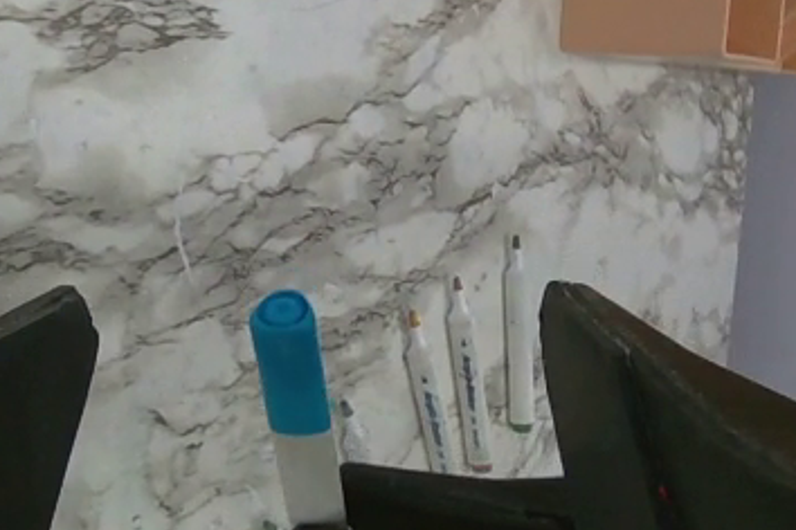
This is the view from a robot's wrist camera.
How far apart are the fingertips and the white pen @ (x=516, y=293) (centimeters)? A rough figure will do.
34 centimetres.
